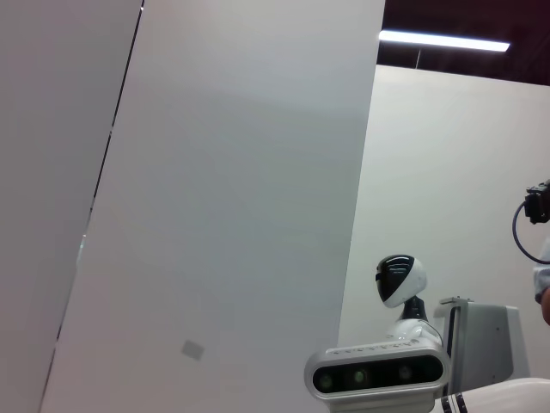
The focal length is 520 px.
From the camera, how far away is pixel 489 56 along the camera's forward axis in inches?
171.51

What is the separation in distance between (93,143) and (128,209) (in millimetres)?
113

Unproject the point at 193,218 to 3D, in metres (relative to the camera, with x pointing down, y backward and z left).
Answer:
(0.015, -0.809, 0.116)

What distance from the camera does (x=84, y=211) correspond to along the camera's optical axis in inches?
31.78

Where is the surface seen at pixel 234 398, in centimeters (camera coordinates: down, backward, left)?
(26.7, -74.0, 4.9)

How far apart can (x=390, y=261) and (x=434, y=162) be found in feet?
4.166

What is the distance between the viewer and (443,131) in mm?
3218

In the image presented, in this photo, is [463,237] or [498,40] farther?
[498,40]

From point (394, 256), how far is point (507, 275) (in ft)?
3.951

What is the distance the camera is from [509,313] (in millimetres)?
1913

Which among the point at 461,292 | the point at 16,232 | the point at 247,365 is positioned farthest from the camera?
the point at 461,292

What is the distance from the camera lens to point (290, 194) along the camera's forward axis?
81.0cm

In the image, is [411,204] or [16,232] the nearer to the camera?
[16,232]

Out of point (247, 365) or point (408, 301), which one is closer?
point (247, 365)

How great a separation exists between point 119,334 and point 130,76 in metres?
0.417

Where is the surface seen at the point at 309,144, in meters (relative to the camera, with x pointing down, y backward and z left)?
(-0.103, -0.829, -0.065)

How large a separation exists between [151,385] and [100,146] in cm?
37.1

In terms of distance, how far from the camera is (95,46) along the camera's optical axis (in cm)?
77.2

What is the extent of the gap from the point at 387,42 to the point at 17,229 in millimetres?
4185

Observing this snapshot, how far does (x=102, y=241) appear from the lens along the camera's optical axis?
80.7 cm

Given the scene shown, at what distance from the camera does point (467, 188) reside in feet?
10.171

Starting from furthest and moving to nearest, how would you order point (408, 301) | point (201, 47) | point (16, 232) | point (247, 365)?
1. point (408, 301)
2. point (201, 47)
3. point (247, 365)
4. point (16, 232)

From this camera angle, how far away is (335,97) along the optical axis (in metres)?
0.846
